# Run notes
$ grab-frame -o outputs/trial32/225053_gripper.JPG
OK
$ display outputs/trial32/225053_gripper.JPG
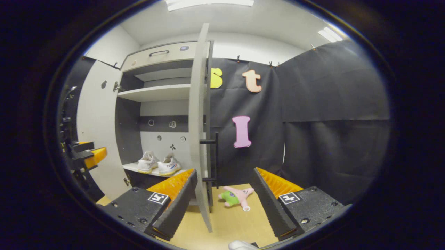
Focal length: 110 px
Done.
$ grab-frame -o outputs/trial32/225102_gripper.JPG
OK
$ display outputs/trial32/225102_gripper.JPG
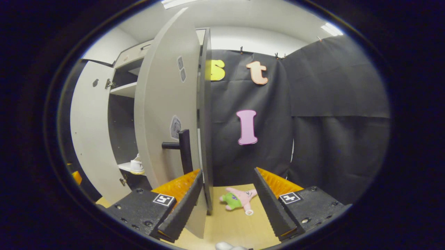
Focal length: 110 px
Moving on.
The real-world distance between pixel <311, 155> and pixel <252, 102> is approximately 29.0 inches.
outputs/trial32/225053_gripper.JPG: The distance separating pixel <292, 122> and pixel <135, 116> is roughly 51.5 inches.
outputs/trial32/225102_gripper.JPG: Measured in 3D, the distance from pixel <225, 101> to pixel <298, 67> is 30.8 inches.
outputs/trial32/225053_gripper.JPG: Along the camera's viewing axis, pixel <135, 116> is 23.4 inches out.
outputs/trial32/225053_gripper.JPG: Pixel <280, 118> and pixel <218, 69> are 33.6 inches apart.
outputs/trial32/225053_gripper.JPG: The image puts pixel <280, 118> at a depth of 40.9 inches.
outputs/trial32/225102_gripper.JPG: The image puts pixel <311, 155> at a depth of 26.0 inches.
